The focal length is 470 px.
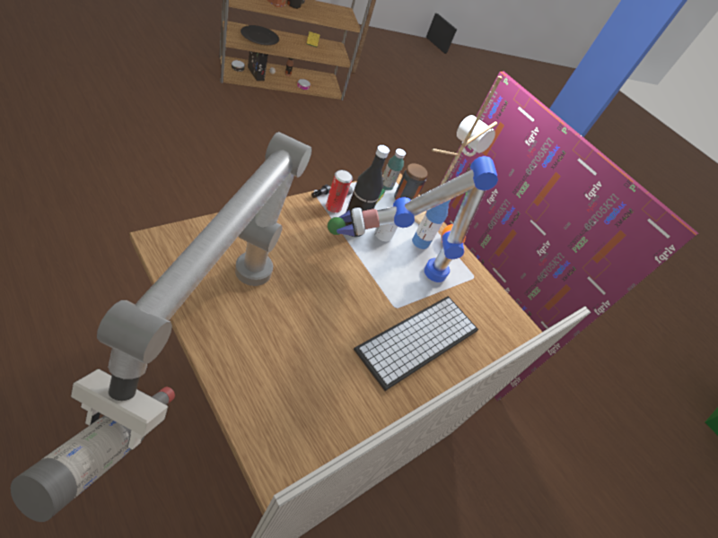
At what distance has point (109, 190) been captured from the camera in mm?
2214

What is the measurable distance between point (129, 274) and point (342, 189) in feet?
3.62

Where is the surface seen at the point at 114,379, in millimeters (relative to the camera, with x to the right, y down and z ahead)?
(-387, 175, 744)

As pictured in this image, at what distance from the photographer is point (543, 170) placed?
158.3cm

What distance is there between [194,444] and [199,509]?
21.1 centimetres

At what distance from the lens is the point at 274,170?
975 millimetres

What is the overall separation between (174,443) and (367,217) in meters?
1.04

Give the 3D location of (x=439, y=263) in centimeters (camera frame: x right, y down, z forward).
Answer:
(23.3, -1.7, 136.4)

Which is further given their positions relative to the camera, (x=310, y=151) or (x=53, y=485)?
(x=310, y=151)

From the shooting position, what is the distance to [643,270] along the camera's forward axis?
4.639 feet

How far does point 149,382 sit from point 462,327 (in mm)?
1152

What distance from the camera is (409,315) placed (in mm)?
1295

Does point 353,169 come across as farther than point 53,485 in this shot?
Yes

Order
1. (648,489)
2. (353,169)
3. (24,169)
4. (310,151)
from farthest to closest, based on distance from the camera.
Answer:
(353,169) > (24,169) > (648,489) > (310,151)

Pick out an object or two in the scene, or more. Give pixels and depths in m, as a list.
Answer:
- jar [411,182]: 1.507 m
- mug [479,141]: 1.405 m
- bottle [369,185]: 1.282 m

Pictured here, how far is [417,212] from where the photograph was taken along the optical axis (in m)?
1.24

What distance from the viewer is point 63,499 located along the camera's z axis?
67.2 centimetres

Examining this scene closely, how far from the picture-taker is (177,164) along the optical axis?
8.034ft
